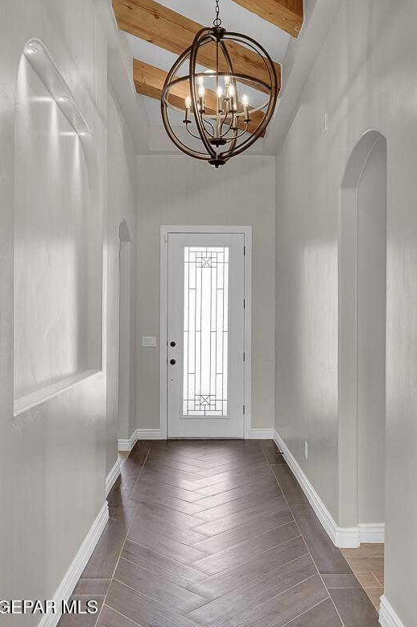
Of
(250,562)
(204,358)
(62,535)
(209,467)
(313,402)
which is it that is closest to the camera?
(62,535)

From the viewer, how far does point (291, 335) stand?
5163 millimetres

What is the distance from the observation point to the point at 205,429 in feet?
20.7

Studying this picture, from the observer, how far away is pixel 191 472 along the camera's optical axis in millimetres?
4945

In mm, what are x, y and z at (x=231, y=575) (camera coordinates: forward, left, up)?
(2971, -120, -1369)

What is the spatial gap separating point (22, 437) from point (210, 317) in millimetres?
4334

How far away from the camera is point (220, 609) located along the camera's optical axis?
2614 millimetres

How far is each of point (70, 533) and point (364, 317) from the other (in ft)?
6.51

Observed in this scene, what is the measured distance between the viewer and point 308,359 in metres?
4.32

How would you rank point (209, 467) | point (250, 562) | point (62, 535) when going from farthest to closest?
point (209, 467) → point (250, 562) → point (62, 535)

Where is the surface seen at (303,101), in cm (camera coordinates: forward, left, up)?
(449, -75, 167)

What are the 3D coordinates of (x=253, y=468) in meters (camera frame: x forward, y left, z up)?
(5.08, -0.40, -1.39)

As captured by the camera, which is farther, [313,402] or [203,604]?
[313,402]

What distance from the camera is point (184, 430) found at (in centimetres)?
630

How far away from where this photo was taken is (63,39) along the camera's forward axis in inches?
104

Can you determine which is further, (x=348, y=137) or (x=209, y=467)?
(x=209, y=467)

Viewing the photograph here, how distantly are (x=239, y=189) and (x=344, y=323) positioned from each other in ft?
11.2

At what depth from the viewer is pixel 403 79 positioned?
7.47 ft

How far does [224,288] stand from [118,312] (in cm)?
156

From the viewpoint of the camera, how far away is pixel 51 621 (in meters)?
2.41

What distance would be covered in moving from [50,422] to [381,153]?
2.20m

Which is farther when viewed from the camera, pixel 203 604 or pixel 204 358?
pixel 204 358

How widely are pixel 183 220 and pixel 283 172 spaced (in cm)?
126
